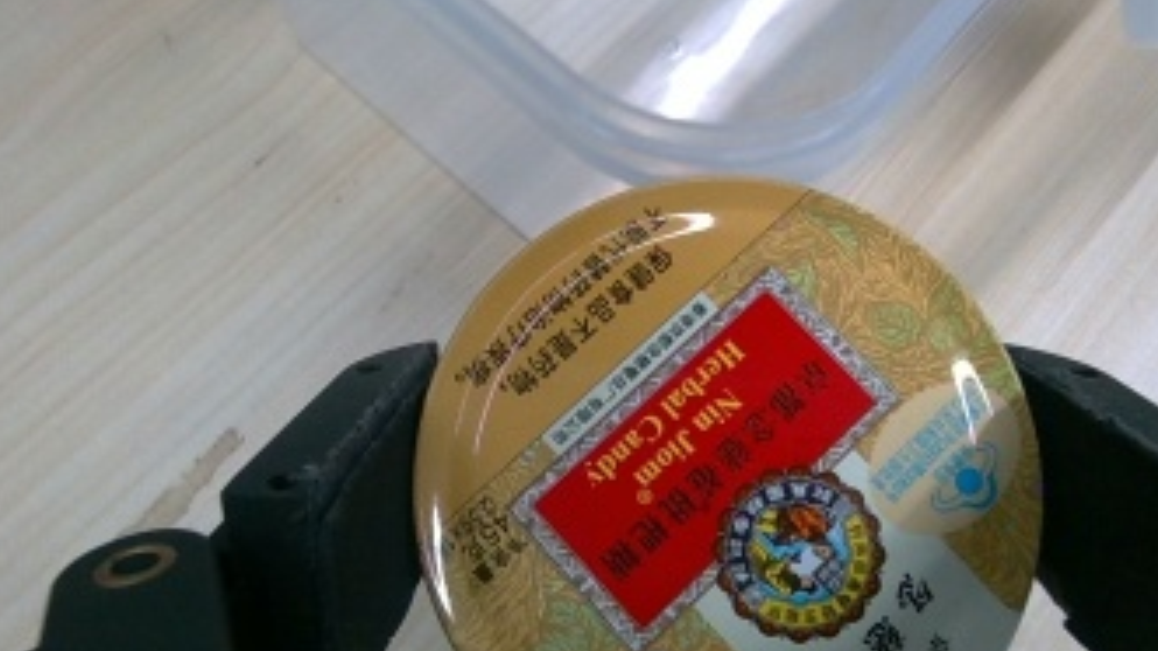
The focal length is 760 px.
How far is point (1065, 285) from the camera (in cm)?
21.6
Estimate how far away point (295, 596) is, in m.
0.065
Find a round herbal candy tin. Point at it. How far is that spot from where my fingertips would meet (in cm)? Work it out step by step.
Where the fingertips would meet: at (712, 393), depth ≈ 11.4 cm
Round herbal candy tin: at (725, 463), depth ≈ 7.8 cm
Ahead = object depth - fingertip depth = 7.8 - 11.4 = -3.6 cm
Right of the fingertips ≈ -0.2 cm
Down from the fingertips ≈ 0.5 cm
Straight-line distance = √(ahead² + right² + down²) = √((-3.6)² + (-0.2)² + 0.5²) = 3.6 cm
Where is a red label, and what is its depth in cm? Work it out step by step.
Position in the image: (757, 404)
Opposite edges: (588, 567), (819, 344)
Size in pixels = √((819 - 588)² + (567 - 344)²) = 321 px
Physical size ≈ 3.3 cm
Depth = focal length × physical size / size in pixels = 760 × 3.3 / 321 = 7.8 cm
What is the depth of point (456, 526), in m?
0.077
